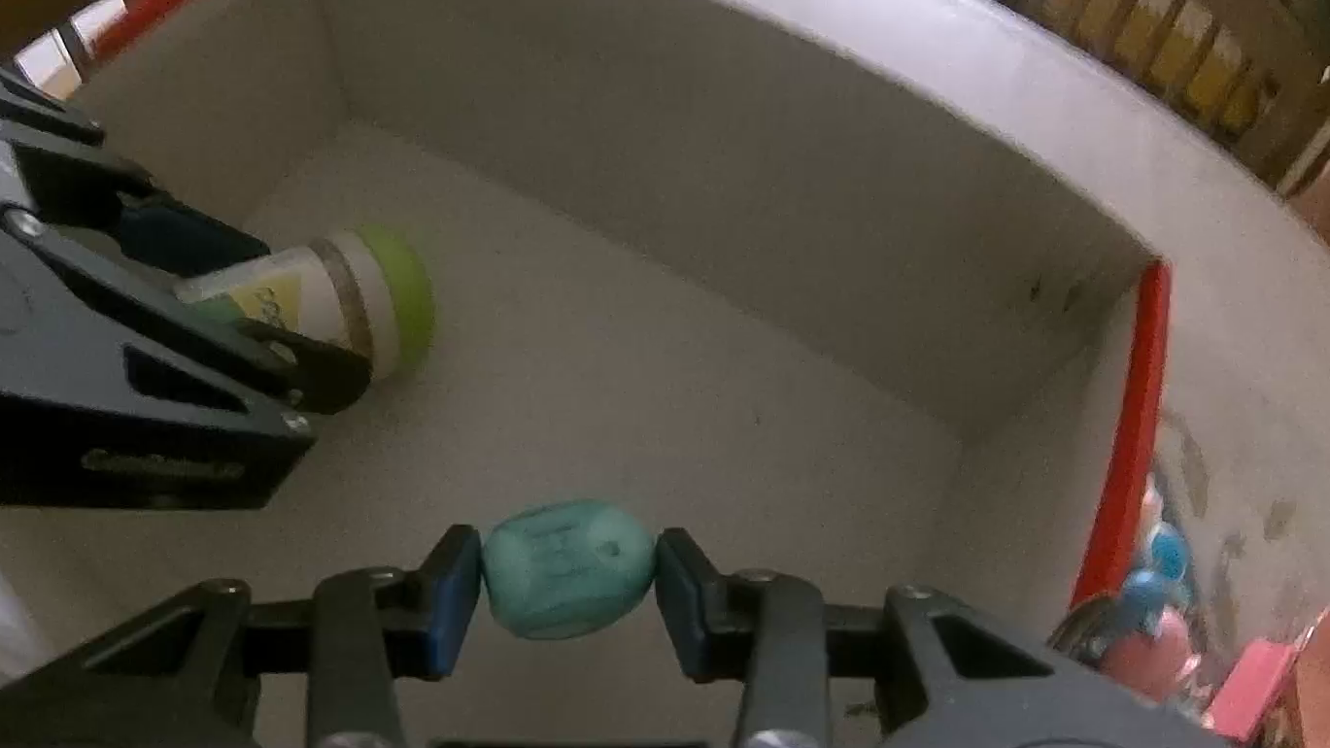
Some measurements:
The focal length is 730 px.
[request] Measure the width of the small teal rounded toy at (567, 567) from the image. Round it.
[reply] The small teal rounded toy at (567, 567): about 3 cm.
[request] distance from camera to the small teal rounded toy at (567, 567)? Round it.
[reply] I'd say 12 cm.
